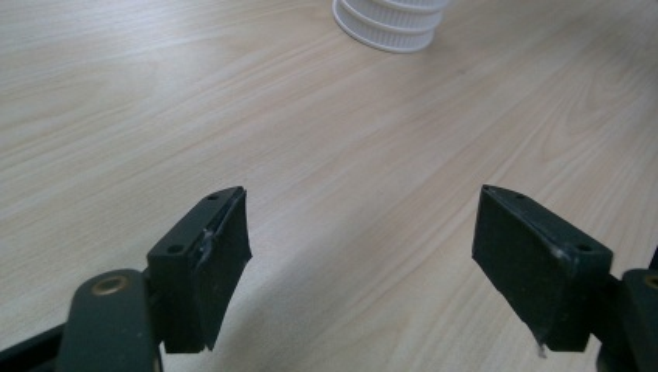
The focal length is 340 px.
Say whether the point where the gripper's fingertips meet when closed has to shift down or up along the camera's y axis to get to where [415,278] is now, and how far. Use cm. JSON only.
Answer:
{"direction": "down", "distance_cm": 3.3}

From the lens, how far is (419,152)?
18.9 centimetres

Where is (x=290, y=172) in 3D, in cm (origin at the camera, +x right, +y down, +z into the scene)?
(-1.9, -0.7, 16.5)

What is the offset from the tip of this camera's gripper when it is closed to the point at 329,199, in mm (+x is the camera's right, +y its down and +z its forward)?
(-9, -1, 48)

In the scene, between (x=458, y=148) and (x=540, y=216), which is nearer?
(x=540, y=216)

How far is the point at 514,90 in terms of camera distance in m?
0.24

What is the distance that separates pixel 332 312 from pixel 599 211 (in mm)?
167

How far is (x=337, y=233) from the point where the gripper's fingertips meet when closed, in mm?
41

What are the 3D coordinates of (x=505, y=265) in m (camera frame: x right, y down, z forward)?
(0.044, 0.020, 0.084)

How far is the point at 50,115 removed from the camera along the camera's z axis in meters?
0.16

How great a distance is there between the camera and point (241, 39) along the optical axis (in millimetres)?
213

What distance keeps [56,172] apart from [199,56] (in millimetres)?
98

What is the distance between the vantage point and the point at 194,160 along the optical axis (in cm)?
15.9

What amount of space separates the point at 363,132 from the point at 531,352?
129 millimetres

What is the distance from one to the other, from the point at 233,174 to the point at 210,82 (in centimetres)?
6.3

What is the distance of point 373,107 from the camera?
0.661 ft

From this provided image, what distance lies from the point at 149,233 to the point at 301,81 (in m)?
0.12

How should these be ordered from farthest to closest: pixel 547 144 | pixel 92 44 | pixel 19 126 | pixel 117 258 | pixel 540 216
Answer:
pixel 547 144 → pixel 92 44 → pixel 19 126 → pixel 117 258 → pixel 540 216

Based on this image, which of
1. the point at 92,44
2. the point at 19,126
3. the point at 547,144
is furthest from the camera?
the point at 547,144

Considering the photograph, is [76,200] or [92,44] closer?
[76,200]

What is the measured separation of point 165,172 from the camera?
15.2 centimetres

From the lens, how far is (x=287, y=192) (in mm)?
159

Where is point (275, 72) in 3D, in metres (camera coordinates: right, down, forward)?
(-0.032, -0.069, 0.203)

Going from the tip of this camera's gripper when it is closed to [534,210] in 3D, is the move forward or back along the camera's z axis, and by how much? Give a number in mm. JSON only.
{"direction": "back", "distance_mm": 33}

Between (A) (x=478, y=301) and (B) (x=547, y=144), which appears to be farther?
(B) (x=547, y=144)

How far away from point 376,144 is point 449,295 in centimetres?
8.5

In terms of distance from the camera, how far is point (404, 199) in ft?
0.56
